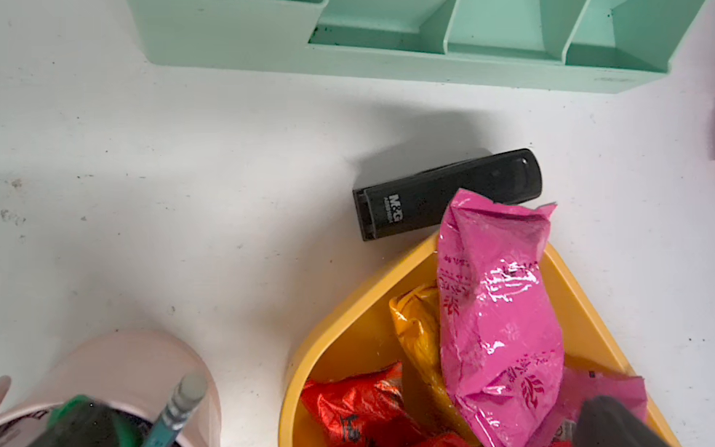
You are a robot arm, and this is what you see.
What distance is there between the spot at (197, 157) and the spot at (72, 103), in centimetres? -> ~7.0 centimetres.
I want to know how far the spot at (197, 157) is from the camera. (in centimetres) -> ~27.1 centimetres.
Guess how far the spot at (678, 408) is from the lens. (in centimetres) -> ~35.9 centimetres.
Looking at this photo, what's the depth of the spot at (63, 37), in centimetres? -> ~25.2 centimetres.
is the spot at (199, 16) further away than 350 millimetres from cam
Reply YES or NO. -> NO.
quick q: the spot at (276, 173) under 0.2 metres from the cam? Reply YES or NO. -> NO.
